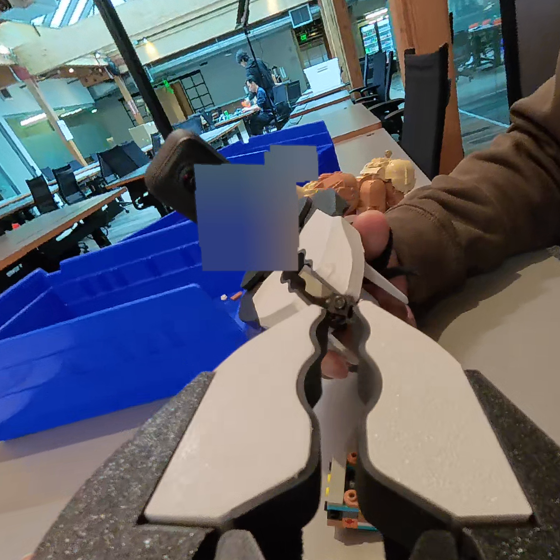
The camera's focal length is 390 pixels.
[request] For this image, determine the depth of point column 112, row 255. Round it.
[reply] 0.53 m from the camera.
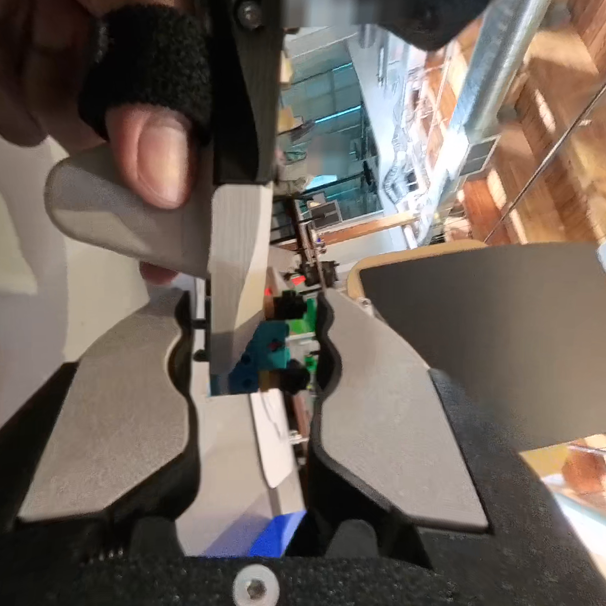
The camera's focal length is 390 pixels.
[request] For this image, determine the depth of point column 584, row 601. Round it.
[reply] 0.06 m from the camera.
